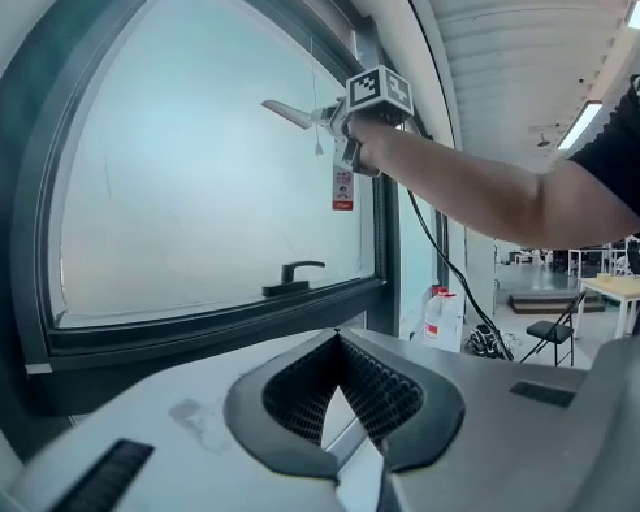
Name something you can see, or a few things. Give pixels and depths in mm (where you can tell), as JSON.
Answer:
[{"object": "folding chair", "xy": [552, 335]}, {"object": "red tag", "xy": [341, 186], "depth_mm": 355}, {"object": "white jug", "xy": [441, 316], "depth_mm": 1348}]

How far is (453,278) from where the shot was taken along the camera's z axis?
109.71 inches

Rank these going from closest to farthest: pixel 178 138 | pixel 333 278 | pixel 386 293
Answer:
pixel 178 138
pixel 333 278
pixel 386 293

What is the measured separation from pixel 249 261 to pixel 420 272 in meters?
1.51

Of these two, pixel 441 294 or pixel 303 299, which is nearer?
pixel 303 299

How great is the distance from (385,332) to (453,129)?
2.72 metres

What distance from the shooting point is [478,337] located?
181.6 centimetres

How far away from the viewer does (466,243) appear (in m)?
2.67

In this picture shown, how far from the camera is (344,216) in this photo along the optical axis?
619 mm

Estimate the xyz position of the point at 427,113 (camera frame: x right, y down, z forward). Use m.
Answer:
(1.143, -1.510, 1.603)

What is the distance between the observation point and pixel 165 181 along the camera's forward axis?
25.6 centimetres

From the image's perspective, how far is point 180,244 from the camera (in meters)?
0.28

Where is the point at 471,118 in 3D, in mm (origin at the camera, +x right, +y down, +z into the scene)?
(2050, -1823, 1840)

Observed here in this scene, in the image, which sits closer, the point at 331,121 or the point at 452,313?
the point at 331,121

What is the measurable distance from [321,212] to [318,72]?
0.50m

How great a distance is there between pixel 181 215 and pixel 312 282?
0.33 meters

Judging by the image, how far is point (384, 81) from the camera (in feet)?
0.63

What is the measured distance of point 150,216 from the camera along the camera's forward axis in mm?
245
